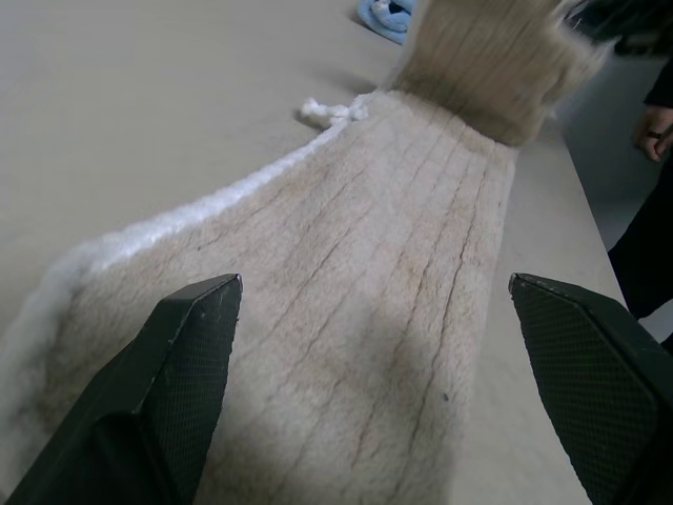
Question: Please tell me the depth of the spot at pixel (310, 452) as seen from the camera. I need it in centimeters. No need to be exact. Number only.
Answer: 9

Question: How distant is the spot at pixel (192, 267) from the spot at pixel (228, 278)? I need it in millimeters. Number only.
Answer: 37

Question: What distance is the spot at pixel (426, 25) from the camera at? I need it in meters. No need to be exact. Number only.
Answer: 0.26

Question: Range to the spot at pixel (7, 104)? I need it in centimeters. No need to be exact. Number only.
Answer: 16

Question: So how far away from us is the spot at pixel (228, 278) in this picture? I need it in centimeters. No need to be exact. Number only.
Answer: 9

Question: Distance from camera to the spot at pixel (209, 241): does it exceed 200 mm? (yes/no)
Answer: no

